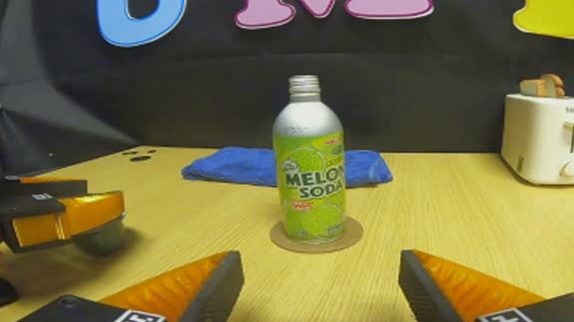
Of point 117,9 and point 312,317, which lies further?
point 117,9

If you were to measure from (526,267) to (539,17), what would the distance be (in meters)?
0.527

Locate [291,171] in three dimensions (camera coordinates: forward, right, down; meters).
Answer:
(0.296, 0.004, 0.011)

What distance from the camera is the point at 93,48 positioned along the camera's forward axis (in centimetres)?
65.2

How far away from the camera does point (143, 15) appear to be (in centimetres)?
62.7

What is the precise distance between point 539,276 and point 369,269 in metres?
0.166

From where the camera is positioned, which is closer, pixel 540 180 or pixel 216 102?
pixel 540 180

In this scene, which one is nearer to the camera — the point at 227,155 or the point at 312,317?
the point at 312,317

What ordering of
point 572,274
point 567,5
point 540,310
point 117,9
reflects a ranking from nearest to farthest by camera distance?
point 540,310, point 572,274, point 567,5, point 117,9

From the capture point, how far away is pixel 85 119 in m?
0.731

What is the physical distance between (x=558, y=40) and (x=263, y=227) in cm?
65.5

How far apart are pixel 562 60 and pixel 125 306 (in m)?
0.737

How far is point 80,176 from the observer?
2.038 ft

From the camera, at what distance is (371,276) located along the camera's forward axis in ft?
0.853

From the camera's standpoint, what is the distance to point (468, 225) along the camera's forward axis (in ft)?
1.061

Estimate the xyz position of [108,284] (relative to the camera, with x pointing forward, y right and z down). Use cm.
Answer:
(25.3, -17.7, 13.8)

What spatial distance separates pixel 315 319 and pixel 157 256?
0.621 feet

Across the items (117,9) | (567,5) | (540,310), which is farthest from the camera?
(117,9)

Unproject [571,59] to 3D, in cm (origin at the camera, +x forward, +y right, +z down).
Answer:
(40.7, 56.0, -22.3)

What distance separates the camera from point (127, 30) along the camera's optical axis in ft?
2.096

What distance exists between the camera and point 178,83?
70.2cm

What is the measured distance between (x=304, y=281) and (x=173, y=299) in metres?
0.180

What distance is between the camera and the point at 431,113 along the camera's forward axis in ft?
1.903
